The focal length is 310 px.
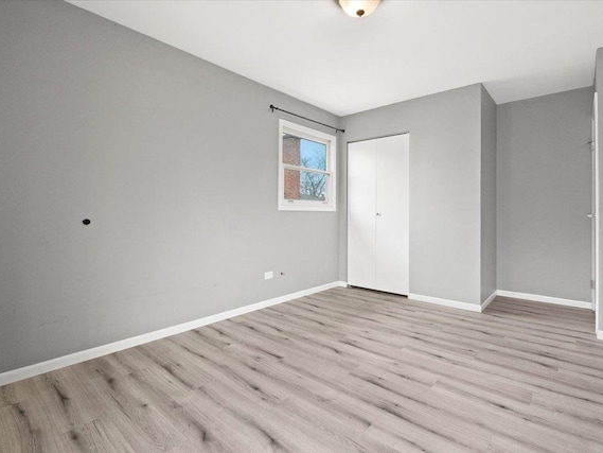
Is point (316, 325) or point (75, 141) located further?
point (316, 325)

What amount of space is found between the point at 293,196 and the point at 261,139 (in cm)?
91

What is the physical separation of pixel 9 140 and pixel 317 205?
10.9ft

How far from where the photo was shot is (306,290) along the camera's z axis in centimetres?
434

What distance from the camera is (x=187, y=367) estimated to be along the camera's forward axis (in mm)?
2261

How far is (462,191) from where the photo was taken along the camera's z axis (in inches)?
148

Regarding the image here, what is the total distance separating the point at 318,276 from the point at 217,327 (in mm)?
1854

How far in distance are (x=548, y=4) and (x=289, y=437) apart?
3.33 meters

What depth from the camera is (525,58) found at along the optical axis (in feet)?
10.0

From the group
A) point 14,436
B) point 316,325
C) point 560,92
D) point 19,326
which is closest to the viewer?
point 14,436

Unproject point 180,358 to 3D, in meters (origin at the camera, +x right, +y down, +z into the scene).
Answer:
(-0.94, 1.03, 2.41)

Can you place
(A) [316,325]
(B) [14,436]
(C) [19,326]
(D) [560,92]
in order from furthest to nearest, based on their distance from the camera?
(D) [560,92], (A) [316,325], (C) [19,326], (B) [14,436]

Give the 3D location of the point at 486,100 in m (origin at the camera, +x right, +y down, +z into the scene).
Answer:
(2.32, -1.58, 3.86)

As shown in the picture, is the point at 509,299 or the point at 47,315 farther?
the point at 509,299

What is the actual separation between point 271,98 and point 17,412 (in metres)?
3.55

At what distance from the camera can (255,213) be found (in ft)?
11.9

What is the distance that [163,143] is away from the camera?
9.15ft

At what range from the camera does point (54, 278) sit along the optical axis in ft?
7.21

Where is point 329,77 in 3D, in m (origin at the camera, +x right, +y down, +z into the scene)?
(0.31, -1.68, 3.48)

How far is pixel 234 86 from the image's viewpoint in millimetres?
3364

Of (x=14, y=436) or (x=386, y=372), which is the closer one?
(x=14, y=436)

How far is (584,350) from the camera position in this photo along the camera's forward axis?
100 inches

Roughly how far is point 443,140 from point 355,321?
249cm
